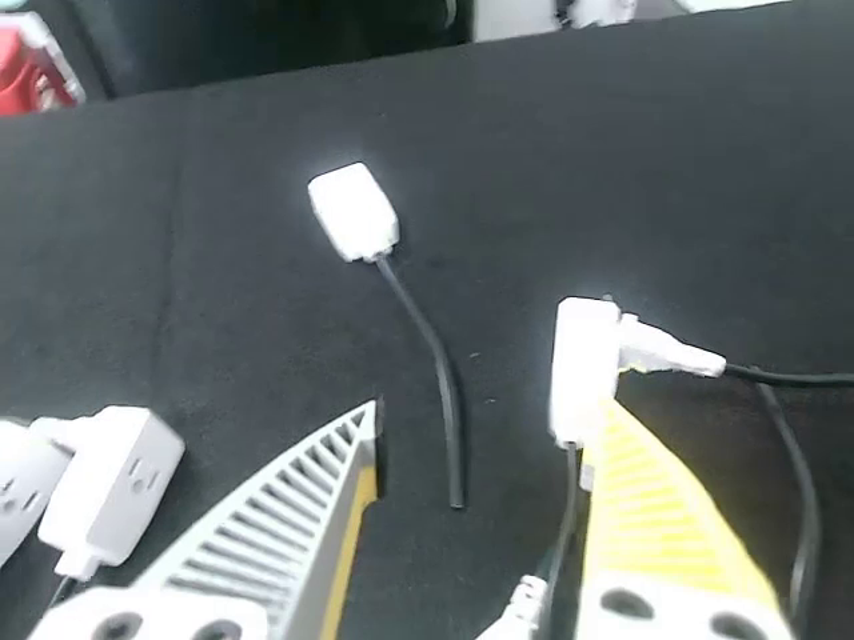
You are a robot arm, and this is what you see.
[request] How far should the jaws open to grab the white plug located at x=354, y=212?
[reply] around 3.4 centimetres
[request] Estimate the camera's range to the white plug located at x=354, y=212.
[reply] around 29.6 centimetres
